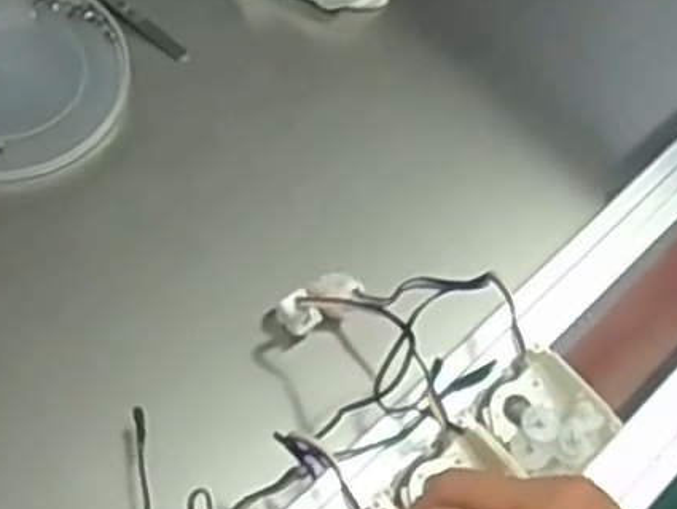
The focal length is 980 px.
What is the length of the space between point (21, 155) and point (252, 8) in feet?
0.69

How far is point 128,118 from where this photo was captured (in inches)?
26.02

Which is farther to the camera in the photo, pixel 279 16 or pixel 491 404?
pixel 279 16

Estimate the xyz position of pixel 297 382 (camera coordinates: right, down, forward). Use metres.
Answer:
(-0.029, 0.088, 0.690)

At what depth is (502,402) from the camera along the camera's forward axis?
439mm

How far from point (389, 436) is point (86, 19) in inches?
15.64

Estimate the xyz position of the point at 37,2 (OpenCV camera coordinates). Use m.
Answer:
(-0.216, -0.180, 0.688)

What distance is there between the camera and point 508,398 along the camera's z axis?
439mm

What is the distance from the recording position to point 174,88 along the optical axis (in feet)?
2.20

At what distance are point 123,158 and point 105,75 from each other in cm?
6.1

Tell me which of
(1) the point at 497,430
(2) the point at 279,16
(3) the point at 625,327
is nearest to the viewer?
(1) the point at 497,430

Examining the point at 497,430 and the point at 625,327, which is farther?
the point at 625,327

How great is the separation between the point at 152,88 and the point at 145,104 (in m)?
0.01

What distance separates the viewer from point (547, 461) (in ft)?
1.40

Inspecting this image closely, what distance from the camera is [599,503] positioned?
35.9 centimetres

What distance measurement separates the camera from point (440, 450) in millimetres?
434

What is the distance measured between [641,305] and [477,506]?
12.37 inches

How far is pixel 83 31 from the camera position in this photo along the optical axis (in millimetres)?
683

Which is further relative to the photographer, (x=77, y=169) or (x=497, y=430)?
(x=77, y=169)

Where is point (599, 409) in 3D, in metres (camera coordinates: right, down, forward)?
(0.113, 0.067, 0.439)

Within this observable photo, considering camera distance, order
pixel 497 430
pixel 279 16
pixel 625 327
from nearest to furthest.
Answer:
pixel 497 430
pixel 625 327
pixel 279 16

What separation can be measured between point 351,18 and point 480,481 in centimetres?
44.6

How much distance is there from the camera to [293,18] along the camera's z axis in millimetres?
726
